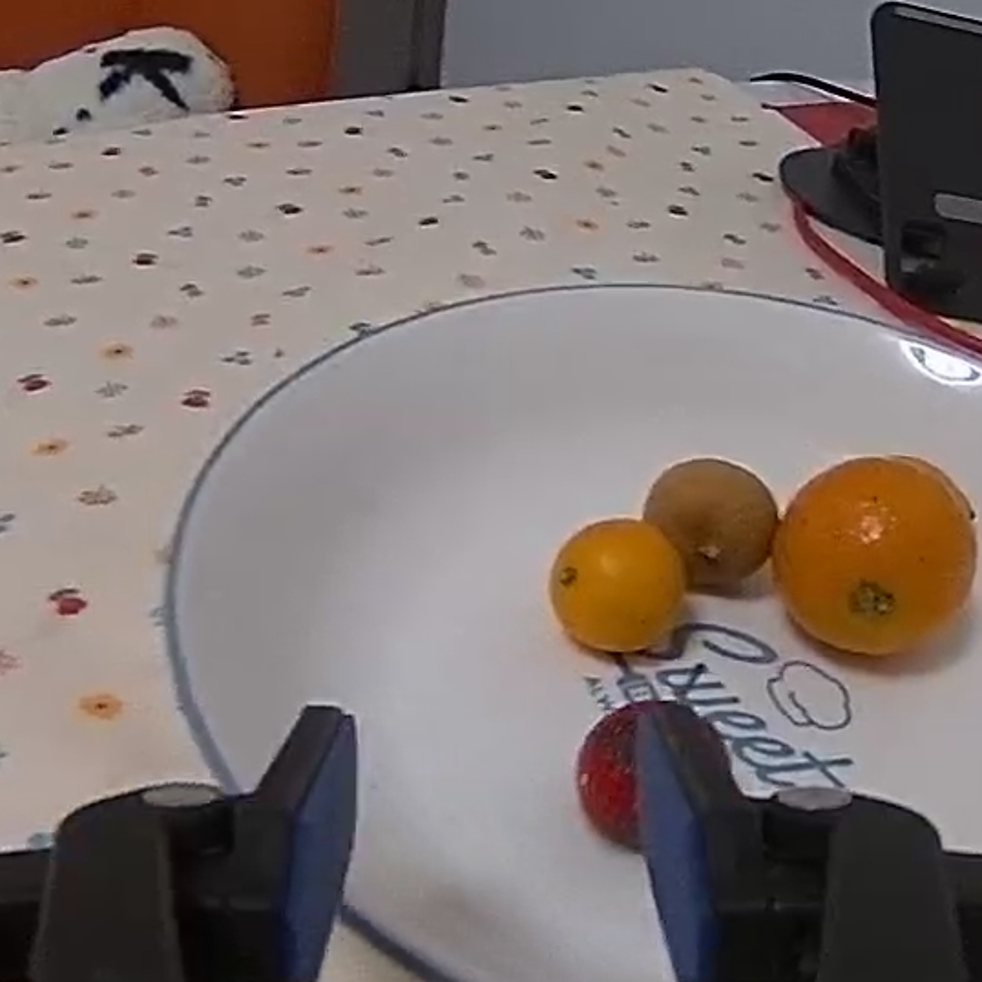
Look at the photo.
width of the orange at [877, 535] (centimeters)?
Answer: Roughly 3.9 cm
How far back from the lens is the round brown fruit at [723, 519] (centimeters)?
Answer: Roughly 26.3 cm
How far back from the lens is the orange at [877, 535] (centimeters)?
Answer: Roughly 24.5 cm
